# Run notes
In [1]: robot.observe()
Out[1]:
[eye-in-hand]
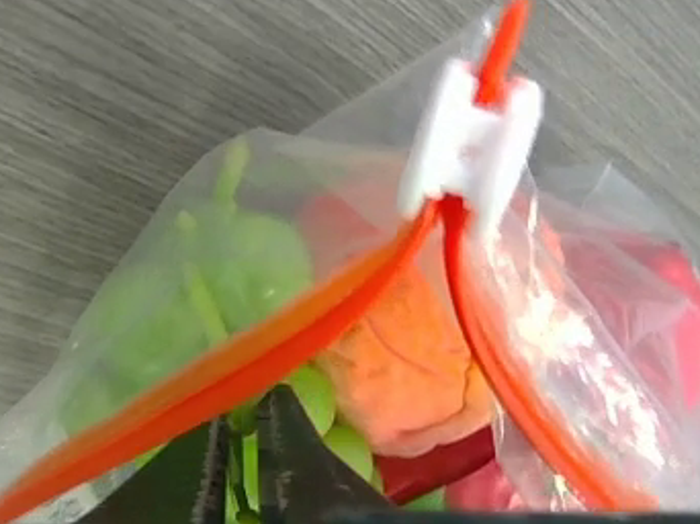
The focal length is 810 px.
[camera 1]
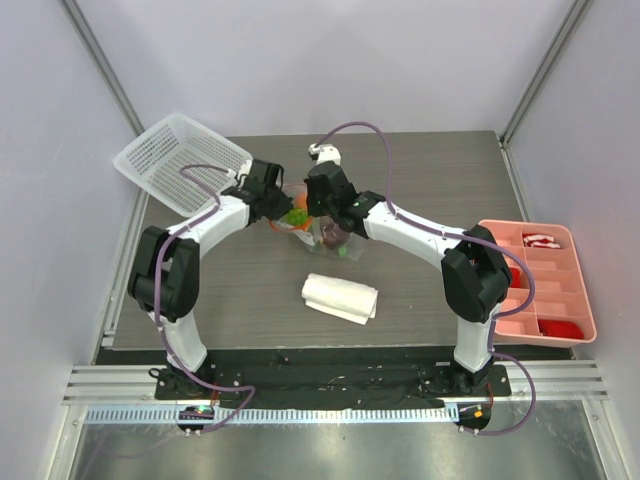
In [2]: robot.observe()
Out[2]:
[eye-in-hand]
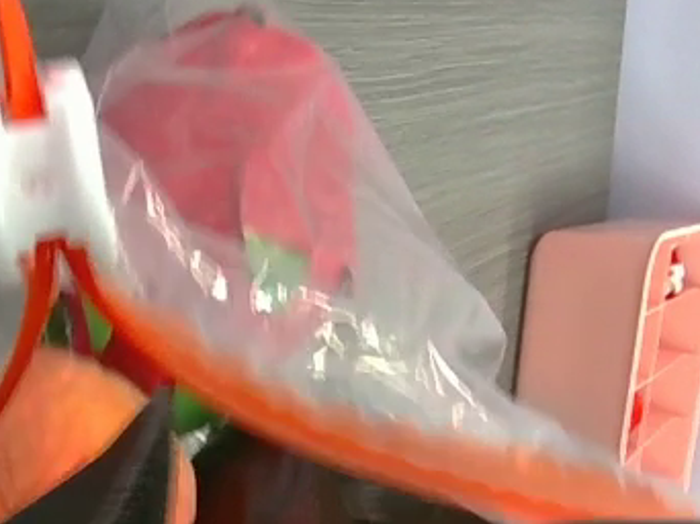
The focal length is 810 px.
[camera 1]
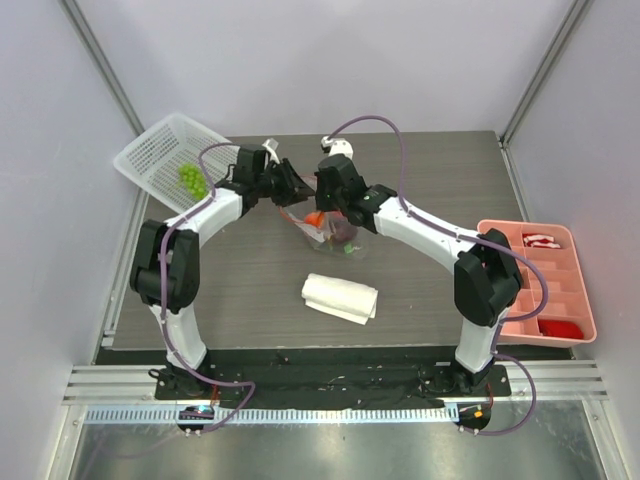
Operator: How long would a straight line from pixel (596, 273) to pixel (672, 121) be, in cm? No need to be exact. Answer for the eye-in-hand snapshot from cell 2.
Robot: 24 centimetres
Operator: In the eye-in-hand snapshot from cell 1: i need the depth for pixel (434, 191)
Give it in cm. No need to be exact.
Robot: 13 centimetres
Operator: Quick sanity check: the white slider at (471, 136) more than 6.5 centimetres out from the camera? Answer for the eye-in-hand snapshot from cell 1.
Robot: yep
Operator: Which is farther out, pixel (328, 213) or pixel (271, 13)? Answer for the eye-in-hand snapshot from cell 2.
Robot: pixel (271, 13)
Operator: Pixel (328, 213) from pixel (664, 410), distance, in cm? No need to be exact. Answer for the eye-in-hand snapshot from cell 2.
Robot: 61 centimetres
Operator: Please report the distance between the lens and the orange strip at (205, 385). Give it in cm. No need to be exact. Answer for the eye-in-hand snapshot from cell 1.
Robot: 13 centimetres
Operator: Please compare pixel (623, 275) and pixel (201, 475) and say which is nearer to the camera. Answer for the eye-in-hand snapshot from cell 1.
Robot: pixel (201, 475)
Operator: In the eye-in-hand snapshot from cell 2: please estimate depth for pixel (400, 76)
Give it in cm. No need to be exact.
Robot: 41 centimetres
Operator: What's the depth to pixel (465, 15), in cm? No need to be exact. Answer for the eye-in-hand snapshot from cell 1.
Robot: 27 centimetres
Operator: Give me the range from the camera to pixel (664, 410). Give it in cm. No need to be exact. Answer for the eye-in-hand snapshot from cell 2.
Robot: 74 centimetres
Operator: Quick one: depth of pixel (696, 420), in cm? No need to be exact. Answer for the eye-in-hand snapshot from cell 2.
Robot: 74 centimetres
